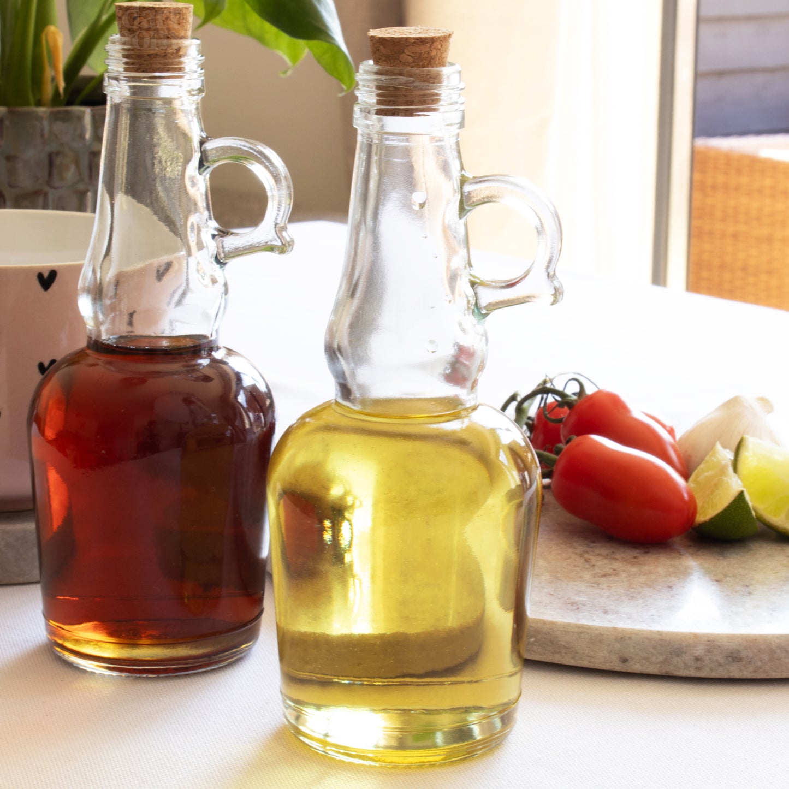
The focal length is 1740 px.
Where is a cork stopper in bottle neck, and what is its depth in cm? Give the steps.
Location: (410, 67)
Endpoints: (404, 116), (414, 27)
Apparent span = √((414 - 404)² + (116 - 27)²) = 90 px
Physical span ≈ 2.3 cm
Depth = focal length · physical span / apparent span = 1740 · 2.3 / 90 = 44.5 cm
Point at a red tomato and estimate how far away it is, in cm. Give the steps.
Location: (622, 491)
Endpoints: (557, 462), (693, 521)
Apparent span = √((693 - 557)² + (521 - 462)²) = 148 px
Physical span ≈ 5.4 cm
Depth = focal length · physical span / apparent span = 1740 · 5.4 / 148 = 63.5 cm
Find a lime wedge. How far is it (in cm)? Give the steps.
Location: (721, 498)
Endpoints: (710, 451), (733, 539)
Apparent span = √((733 - 710)² + (539 - 451)²) = 91 px
Physical span ≈ 3.2 cm
Depth = focal length · physical span / apparent span = 1740 · 3.2 / 91 = 61.2 cm
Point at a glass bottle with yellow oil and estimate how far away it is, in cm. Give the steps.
Location: (406, 448)
Endpoints: (395, 763), (428, 34)
Apparent span = √((428 - 395)² + (763 - 34)²) = 730 px
Physical span ≈ 19.5 cm
Depth = focal length · physical span / apparent span = 1740 · 19.5 / 730 = 46.5 cm
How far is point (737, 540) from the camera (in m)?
0.626
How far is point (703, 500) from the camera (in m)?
0.633
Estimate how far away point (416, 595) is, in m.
0.461
